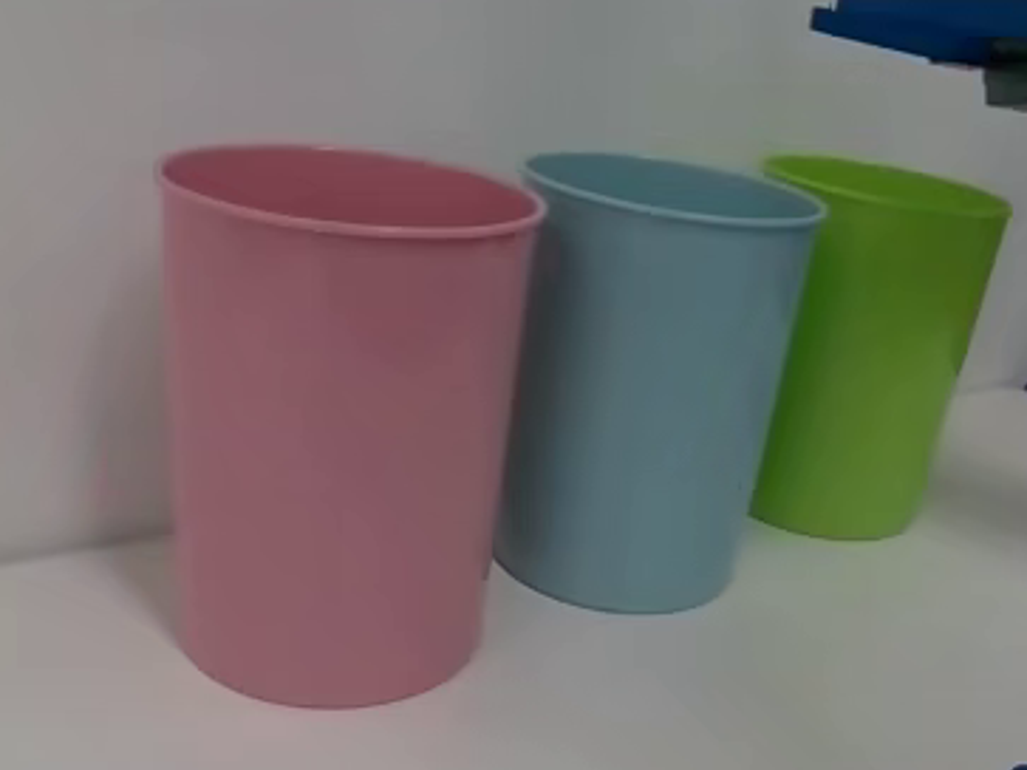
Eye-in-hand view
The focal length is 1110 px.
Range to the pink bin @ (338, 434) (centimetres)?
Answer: around 41.4 cm
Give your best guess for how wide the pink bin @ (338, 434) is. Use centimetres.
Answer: around 13.4 cm
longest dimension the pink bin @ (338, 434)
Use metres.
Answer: around 0.255 m
